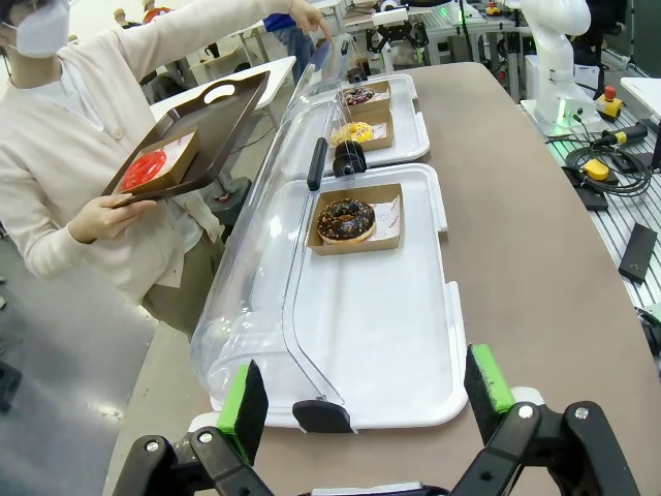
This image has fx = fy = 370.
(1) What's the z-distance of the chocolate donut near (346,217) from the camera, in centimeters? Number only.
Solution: 58.4
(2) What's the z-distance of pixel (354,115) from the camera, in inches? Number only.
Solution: 34.4
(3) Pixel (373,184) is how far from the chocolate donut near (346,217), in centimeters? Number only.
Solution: 10.2
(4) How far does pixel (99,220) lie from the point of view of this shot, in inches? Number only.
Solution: 20.2
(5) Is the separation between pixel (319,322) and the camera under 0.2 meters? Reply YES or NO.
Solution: NO
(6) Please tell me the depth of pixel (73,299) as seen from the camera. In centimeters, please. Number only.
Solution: 221.1
